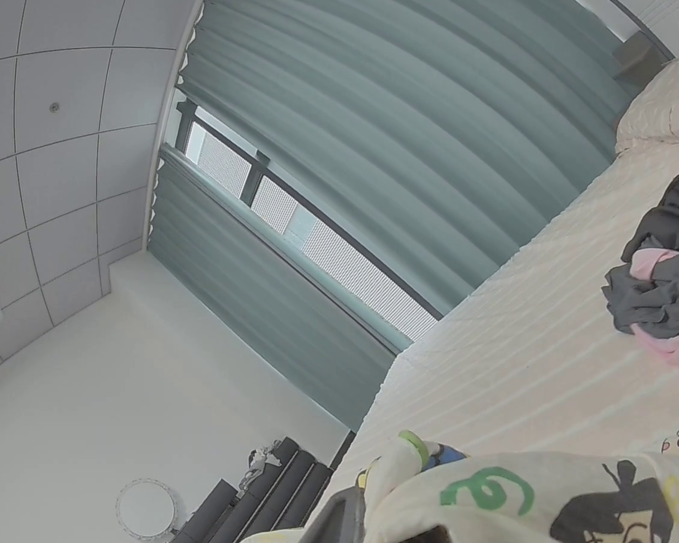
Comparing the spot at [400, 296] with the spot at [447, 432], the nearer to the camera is the spot at [447, 432].
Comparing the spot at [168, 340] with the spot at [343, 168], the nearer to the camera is the spot at [343, 168].
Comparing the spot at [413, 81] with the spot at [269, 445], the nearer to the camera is the spot at [413, 81].
